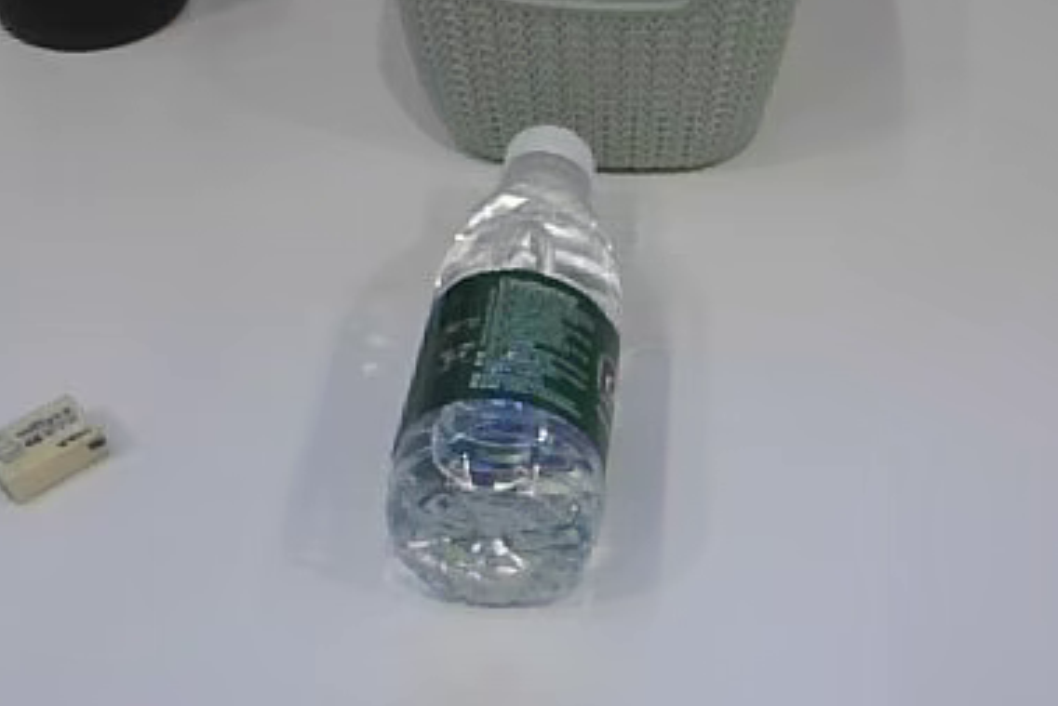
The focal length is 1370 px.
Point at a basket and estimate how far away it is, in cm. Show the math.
Pixel: (598, 37)
Opposite edges: (406, 41), (785, 41)
Size in the image = 785 - 406 = 379 px
Actual size: about 13.6 cm
Depth = focal length * actual size / size in the image = 1370 * 13.6 / 379 = 49.2 cm
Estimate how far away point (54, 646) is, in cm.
38.8
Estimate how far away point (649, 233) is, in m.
0.505
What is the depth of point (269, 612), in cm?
39.7
